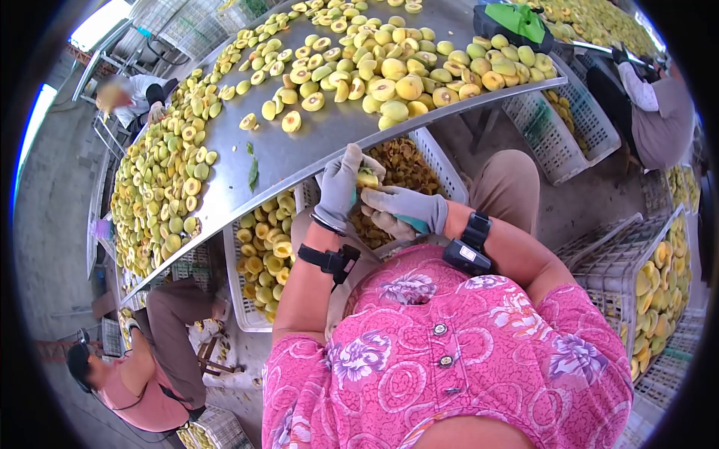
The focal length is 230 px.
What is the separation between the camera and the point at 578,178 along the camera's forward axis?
0.76 m

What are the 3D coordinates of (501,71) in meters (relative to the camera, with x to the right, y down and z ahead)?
(0.345, -0.403, 0.406)

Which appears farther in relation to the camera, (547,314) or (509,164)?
(509,164)

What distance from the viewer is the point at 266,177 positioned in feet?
1.87

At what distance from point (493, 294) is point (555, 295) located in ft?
0.29

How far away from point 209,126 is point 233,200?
1.333 ft

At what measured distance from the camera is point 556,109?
0.61 metres

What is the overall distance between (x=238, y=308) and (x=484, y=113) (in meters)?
1.05

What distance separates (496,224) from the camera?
30.9 centimetres

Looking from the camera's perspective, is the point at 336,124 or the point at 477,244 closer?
the point at 477,244

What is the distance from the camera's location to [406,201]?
1.110 ft

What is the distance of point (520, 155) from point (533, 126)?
24.92 inches

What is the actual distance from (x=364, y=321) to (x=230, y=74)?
43.13 inches

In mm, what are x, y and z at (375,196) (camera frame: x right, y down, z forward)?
(15, -50, 349)

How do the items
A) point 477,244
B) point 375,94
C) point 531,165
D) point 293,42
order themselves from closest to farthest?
point 477,244 < point 531,165 < point 375,94 < point 293,42

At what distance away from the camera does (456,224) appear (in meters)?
0.33

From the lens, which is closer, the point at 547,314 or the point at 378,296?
the point at 547,314

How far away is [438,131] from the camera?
2.928ft

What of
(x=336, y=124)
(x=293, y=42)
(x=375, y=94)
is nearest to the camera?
(x=375, y=94)

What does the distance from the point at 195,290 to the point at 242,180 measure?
67.0 cm

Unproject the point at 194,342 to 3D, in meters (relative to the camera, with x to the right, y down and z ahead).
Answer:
(-1.101, 0.728, 1.043)

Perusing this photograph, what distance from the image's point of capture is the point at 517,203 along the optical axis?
356 millimetres

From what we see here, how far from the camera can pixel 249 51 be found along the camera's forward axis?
715 millimetres
